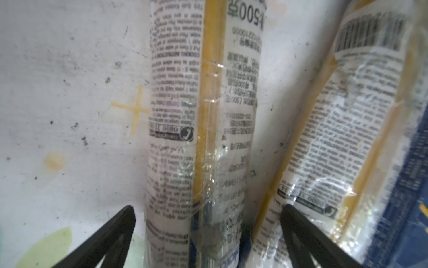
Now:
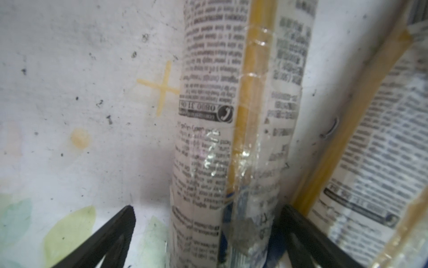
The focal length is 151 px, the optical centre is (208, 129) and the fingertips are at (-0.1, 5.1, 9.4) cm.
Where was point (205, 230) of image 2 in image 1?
[175, 239]
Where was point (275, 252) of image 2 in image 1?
[244, 253]
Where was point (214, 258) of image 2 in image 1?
[185, 265]
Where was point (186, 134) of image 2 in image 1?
[155, 152]
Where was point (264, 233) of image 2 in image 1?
[231, 237]
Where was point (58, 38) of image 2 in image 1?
[32, 67]
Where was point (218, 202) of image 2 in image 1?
[185, 213]
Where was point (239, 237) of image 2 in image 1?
[207, 243]
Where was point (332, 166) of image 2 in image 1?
[283, 171]
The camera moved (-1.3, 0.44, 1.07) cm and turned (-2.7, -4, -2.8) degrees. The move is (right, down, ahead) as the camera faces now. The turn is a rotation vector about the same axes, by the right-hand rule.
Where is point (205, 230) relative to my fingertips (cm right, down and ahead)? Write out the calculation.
Match in image 1: (175, 239)
Lens distortion: small
Without the rotation = (175, 239) rotated by (2.7, 4, 2.8) degrees = (182, 226)
Disparity in x = 182 - 205 = -23 px
Pixels from centre = 182 - 208 = -26 px
Depth = (focal length · move right - pixels from centre · move ahead) / disparity = (151 · (-1.3) - (-26) · 1.07) / (-23) = (-196.3 - (-27.82)) / (-23) = -168.48 / (-23) = 7.3 cm
Right of the camera ≈ -0.1 cm
Down from the camera ≈ 4.6 cm
Offset = (right, down, depth) - fingertips = (-0.1, 4.6, 7.3) - (-0.1, 5.1, 9.4) = (0.0, -0.5, -2.1) cm
Between the fingers? maybe
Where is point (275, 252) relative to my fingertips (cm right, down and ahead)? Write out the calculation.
Match in image 1: (244, 253)
Lens distortion: small
Without the rotation = (244, 253) rotated by (2.7, 4, 2.8) degrees = (248, 245)
Disparity in x = 248 - 275 = -27 px
Pixels from centre = 248 - 208 = 40 px
Depth = (focal length · move right - pixels from centre · move ahead) / disparity = (151 · (-1.3) - 40 · 1.07) / (-27) = (-196.3 - 42.8) / (-27) = -239.1 / (-27) = 8.9 cm
Right of the camera ≈ 4.0 cm
Down from the camera ≈ 6.8 cm
Offset = (right, down, depth) - fingertips = (4.0, 6.8, 8.9) - (-0.1, 5.1, 9.4) = (4.1, 1.7, -0.5) cm
Between the fingers? maybe
